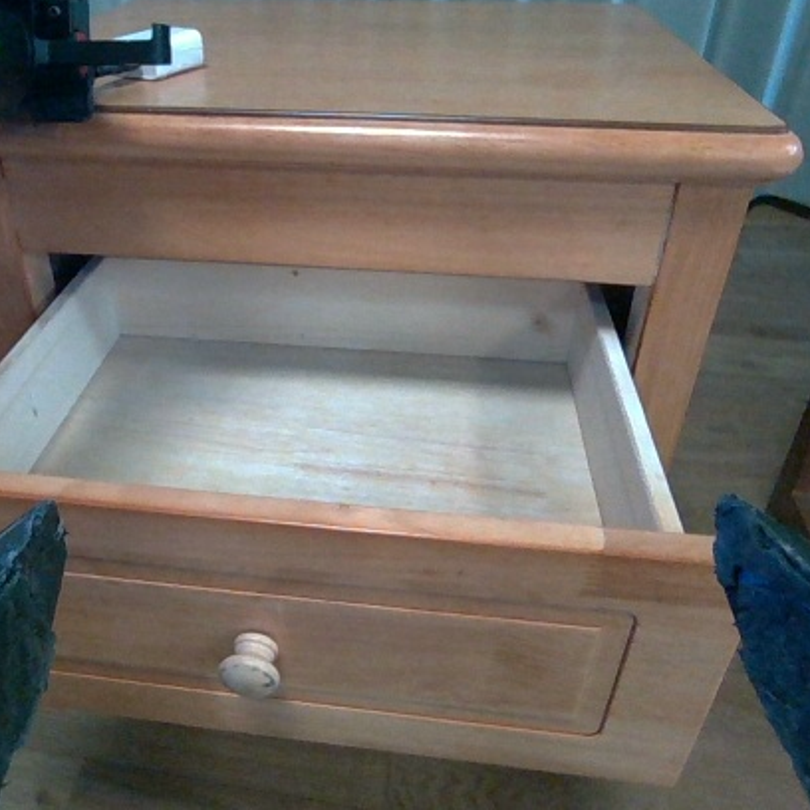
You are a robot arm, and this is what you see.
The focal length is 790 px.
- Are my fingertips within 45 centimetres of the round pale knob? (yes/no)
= Yes.
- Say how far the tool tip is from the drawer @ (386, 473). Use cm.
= 37.6
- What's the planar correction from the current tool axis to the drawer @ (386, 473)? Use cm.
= 3.6 to the right, then 23.3 down
